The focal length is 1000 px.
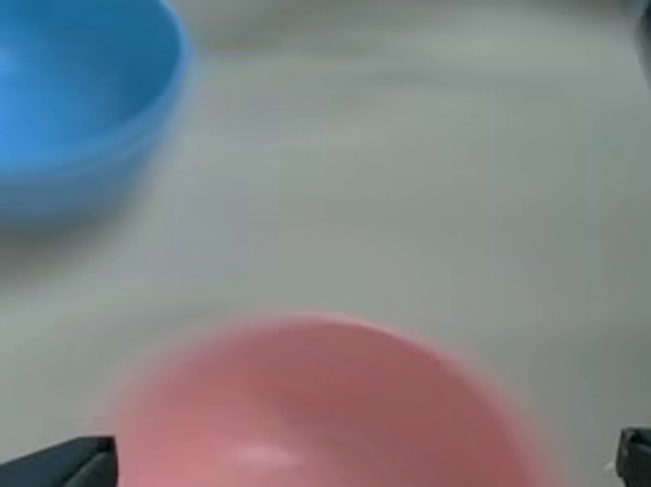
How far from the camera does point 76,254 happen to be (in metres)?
0.37

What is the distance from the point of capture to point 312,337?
1.002 feet

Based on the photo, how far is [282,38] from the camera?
471 mm

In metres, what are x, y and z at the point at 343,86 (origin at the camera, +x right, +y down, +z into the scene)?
(0.007, -0.068, 0.453)

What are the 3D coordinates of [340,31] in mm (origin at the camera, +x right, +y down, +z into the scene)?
(6, -97, 480)

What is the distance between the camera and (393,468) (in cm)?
30.8

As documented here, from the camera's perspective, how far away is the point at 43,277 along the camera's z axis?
366mm

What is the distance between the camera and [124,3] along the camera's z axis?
0.41 metres

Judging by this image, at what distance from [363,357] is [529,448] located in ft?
0.20

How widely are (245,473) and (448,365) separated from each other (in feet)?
0.25

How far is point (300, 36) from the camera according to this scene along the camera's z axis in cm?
47.3

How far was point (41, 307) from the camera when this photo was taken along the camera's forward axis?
0.36 m

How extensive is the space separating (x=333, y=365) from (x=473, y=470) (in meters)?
0.06

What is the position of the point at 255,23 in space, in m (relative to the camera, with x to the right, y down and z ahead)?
(-0.033, -0.101, 0.476)

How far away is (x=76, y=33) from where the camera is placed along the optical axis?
0.42 meters
